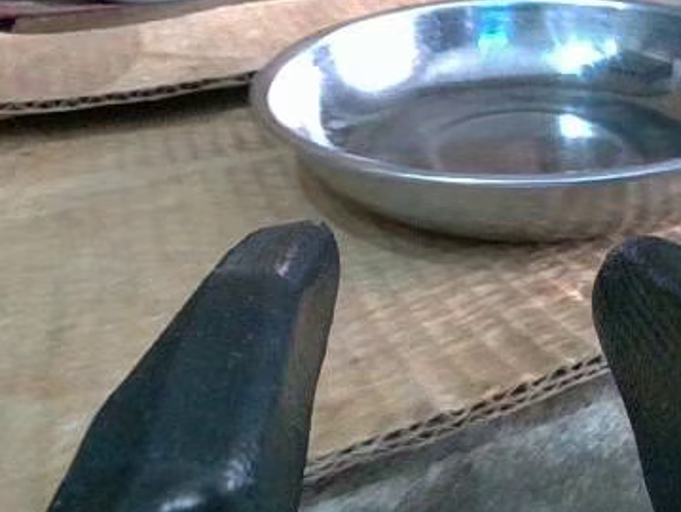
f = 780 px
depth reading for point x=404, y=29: 10.9 in
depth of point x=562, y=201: 6.4 in
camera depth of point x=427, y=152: 9.6 in
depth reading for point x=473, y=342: 6.2 in
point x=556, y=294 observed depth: 6.6 in
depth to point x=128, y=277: 7.8 in
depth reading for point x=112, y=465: 2.4 in
